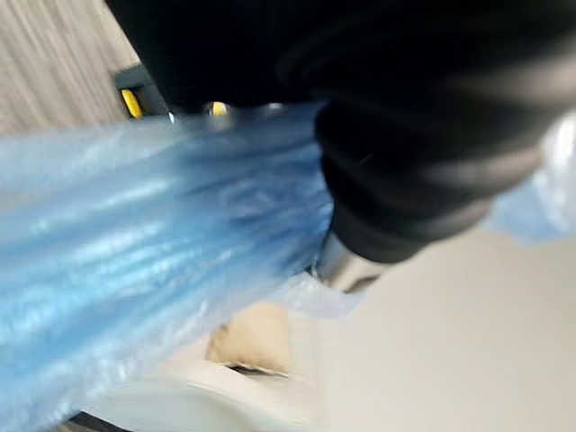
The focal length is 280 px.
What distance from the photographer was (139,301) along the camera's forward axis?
0.108m

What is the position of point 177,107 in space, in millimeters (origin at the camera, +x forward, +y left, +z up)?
(102, 42, 45)

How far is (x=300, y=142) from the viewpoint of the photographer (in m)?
0.103

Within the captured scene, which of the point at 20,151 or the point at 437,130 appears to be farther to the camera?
the point at 20,151

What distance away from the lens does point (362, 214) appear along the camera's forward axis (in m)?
0.074

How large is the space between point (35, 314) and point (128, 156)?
0.063 meters

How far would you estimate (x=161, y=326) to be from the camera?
0.113 m

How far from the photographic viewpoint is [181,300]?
0.367 feet

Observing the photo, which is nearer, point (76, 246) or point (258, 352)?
point (76, 246)

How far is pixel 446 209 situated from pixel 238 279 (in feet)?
0.263

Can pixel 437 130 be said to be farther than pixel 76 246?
No

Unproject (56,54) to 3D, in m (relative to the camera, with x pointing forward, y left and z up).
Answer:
(0.873, 0.749, 0.561)

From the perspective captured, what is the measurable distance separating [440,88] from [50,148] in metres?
0.103

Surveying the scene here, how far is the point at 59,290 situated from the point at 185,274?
0.042 meters

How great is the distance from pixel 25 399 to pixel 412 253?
0.438 ft

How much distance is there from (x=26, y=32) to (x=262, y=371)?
116.9 cm

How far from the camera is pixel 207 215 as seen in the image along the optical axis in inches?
4.15

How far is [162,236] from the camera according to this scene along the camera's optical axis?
10.5cm

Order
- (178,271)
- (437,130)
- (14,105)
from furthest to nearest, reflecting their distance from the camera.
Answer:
(14,105)
(178,271)
(437,130)

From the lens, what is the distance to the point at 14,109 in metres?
0.728

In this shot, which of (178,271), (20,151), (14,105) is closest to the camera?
(20,151)

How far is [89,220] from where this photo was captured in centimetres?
9.8

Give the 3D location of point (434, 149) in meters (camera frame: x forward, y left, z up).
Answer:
(0.054, -0.027, 0.016)
